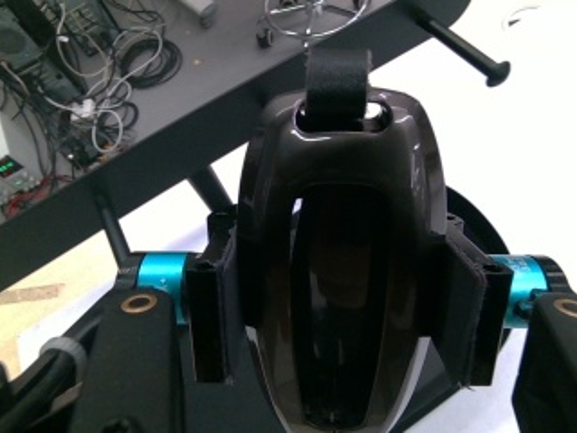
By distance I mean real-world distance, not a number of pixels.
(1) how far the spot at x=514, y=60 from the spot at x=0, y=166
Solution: I get 1257 mm.
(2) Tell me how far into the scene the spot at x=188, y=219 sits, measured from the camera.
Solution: Depth: 351 mm.
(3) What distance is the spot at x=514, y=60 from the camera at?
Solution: The depth is 353 mm.
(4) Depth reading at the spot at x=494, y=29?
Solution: Its depth is about 376 mm.
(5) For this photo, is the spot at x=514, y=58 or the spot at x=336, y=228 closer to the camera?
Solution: The closer one is the spot at x=336, y=228.
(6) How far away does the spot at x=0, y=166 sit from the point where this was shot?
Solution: It's 1097 mm away.
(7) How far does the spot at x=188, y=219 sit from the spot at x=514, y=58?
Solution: Close to 332 mm.
